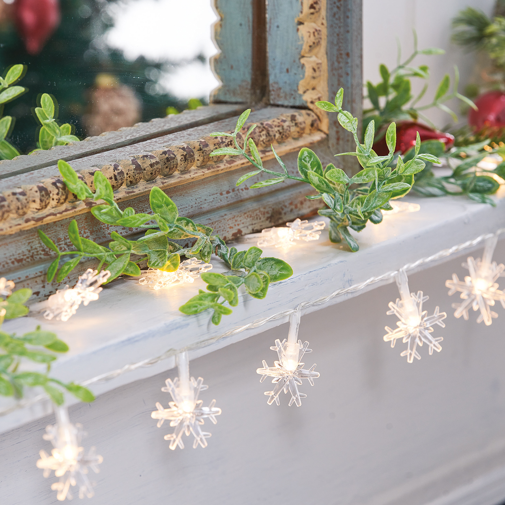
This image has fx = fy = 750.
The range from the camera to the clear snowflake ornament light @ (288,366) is 44.0 cm.
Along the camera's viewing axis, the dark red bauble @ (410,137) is 53.8 cm out.
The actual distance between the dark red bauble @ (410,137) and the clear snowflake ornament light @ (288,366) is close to 20.0 cm.
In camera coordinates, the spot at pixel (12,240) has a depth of 40.4 cm.
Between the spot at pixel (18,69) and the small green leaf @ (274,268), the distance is 18.2 cm.
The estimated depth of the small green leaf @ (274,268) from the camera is 42.6 cm.
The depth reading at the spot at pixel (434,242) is 50.1 cm.
